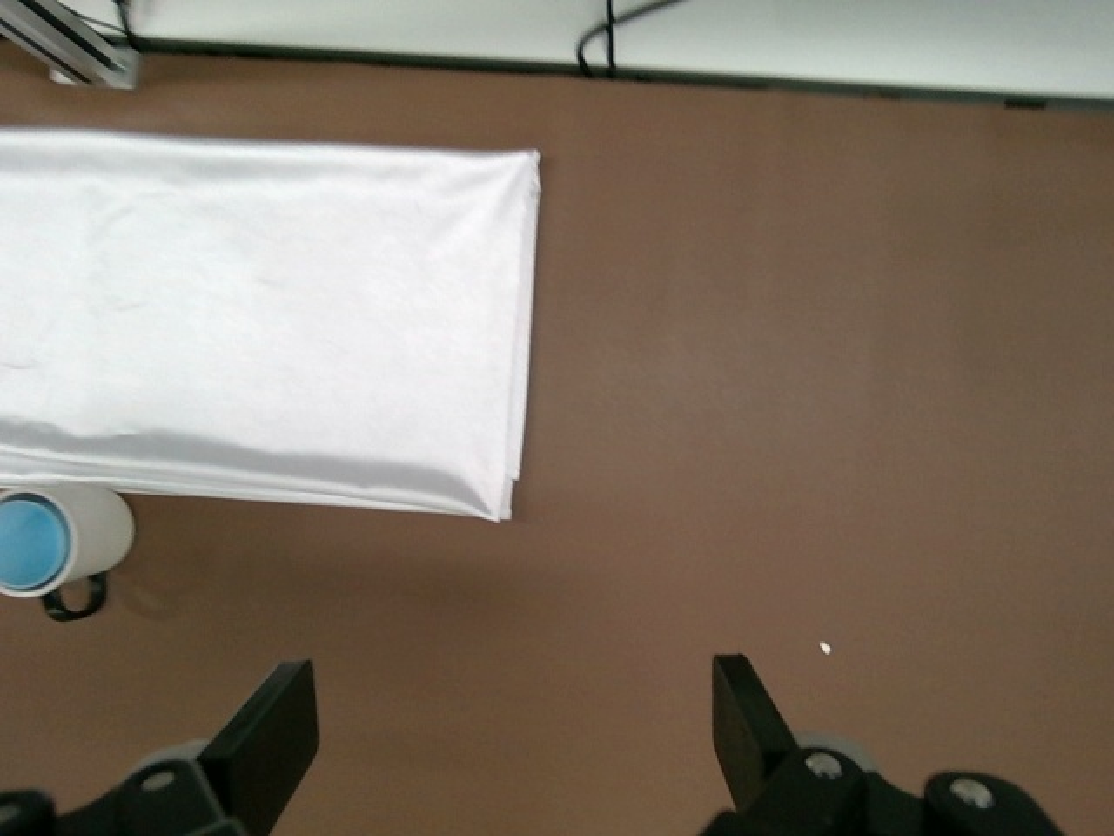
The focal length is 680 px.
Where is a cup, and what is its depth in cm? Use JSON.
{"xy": [25, 542], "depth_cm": 59.0}
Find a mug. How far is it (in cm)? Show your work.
Position in the image: (103, 521)
Edges: (67, 485), (67, 582)
Size in pixels = 582 - 485 = 97 px
Actual size ≈ 9.0 cm
Depth = focal length * actual size / size in pixels = 680 * 9.0 / 97 = 63.1 cm
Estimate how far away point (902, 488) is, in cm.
63.1
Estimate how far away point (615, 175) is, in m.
0.649
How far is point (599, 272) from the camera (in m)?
0.648
